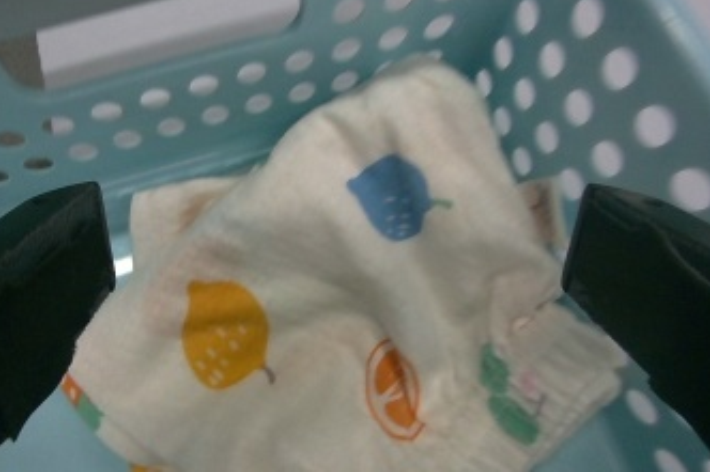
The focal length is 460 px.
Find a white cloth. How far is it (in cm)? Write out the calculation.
Pixel: (356, 312)
Endpoints: (107, 445), (560, 219)
Span in pixels = √((560 - 107)² + (445 - 219)²) = 506 px
Actual span ≈ 15.1 cm
Distance from the camera = focal length · actual span / span in pixels = 460 · 15.1 / 506 = 13.7 cm
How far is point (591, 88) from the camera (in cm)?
11.1
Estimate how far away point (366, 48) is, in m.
0.146
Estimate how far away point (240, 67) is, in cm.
14.4
